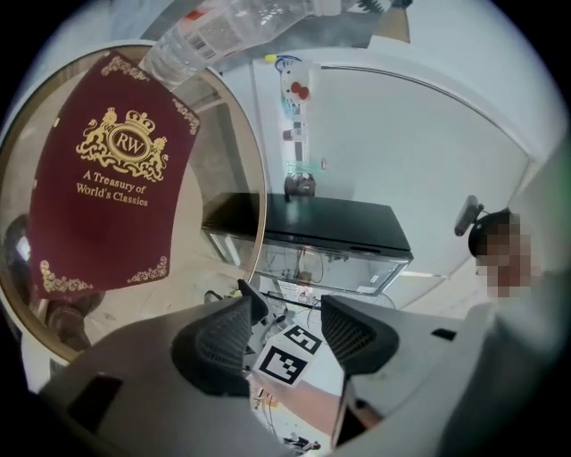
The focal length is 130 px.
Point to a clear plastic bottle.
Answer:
[232,31]

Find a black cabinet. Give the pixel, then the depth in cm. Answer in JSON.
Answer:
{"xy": [304, 222], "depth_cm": 63.7}

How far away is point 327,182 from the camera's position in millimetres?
943

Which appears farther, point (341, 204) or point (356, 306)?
point (341, 204)

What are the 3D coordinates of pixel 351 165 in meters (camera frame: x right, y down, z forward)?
(0.434, -0.433, 0.810)

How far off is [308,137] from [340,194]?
47.4 centimetres

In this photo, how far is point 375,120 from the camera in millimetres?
580

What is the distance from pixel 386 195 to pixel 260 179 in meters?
0.93

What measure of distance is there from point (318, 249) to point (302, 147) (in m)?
0.76

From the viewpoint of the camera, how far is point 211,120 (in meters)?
0.28

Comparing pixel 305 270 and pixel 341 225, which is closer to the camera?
pixel 341 225

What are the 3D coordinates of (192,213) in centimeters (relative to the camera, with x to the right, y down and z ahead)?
(-36.2, -6.0, 45.1)

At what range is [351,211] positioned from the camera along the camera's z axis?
2.217ft

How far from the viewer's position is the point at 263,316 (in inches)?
8.54

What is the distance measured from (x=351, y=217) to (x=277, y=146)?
556 millimetres

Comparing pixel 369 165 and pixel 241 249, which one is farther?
pixel 369 165

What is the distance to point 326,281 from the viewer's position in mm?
700

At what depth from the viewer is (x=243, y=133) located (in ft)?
1.07

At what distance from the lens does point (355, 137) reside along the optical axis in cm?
68.8
